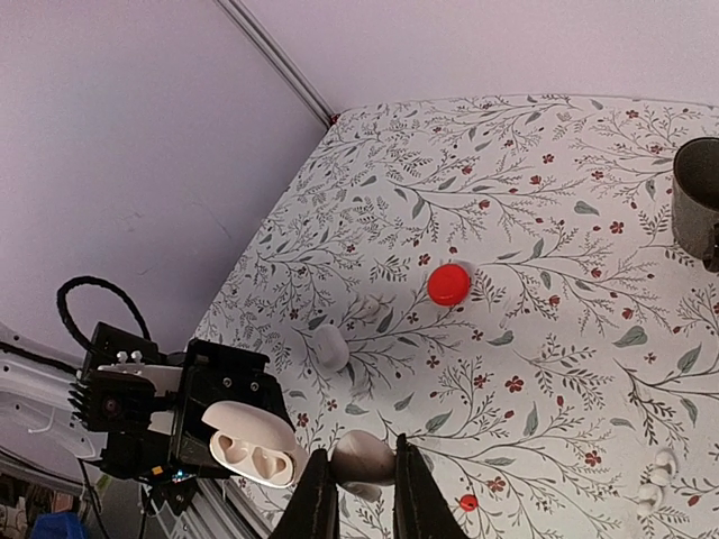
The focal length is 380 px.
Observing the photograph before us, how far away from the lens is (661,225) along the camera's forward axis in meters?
0.316

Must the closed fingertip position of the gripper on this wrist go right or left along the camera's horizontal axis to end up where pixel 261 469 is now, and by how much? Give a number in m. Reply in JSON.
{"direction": "left", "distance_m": 0.052}

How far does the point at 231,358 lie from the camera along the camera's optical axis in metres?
0.264

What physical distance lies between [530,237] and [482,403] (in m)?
0.192

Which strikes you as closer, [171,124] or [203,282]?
[171,124]

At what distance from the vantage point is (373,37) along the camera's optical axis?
1.936 ft

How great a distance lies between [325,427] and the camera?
42.1 cm

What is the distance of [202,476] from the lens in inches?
9.39

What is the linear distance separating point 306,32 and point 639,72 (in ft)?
1.934

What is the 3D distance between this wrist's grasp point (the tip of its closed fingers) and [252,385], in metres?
0.177

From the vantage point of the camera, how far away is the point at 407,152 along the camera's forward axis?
24.07 inches

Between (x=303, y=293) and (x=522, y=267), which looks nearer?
(x=522, y=267)

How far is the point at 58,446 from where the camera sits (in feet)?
1.817

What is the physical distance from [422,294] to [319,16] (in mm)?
535

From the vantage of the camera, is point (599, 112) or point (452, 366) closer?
point (452, 366)

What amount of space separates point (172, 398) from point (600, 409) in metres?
0.346

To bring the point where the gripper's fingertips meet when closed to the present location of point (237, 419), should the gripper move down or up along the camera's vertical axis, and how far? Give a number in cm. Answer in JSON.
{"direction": "down", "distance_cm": 2.1}

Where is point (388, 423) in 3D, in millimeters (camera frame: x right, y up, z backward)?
(29, -166, -381)

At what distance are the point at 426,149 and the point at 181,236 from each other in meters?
0.492

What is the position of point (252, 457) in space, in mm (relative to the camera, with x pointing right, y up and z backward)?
(-55, -97, -174)

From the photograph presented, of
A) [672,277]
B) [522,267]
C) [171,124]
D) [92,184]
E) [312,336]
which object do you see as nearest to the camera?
[672,277]

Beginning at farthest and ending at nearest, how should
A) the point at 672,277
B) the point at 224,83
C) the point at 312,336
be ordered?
the point at 224,83, the point at 312,336, the point at 672,277

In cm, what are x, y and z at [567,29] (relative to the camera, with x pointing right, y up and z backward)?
(27.3, 31.3, -38.8)

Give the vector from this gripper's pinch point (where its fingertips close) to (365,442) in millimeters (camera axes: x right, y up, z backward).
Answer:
(0, 9, 6)

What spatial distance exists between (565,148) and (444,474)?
415 mm

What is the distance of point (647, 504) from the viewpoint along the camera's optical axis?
0.204 m

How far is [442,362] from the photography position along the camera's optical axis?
388 millimetres
